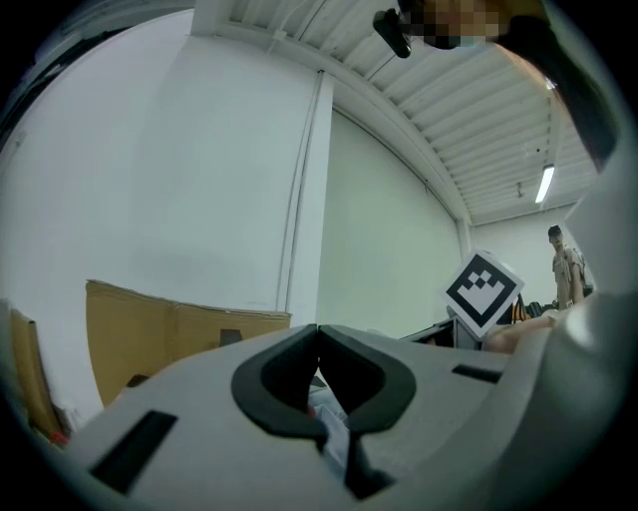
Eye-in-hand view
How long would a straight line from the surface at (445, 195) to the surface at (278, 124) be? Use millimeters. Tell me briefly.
Looks like 2932 mm.
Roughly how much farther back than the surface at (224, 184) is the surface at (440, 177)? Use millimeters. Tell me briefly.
About 1407 mm.
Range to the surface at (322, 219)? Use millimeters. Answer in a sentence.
I'd say 536 mm.
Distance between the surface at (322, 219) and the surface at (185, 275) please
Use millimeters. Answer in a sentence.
My estimate is 464 mm.
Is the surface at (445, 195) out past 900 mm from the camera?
Yes
